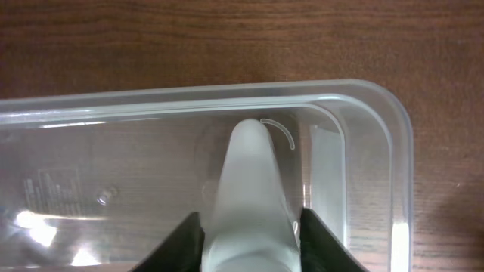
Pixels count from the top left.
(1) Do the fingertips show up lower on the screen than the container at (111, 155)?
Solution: yes
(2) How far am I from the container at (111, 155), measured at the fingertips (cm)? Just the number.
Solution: 13.0
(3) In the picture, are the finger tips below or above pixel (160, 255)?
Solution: above
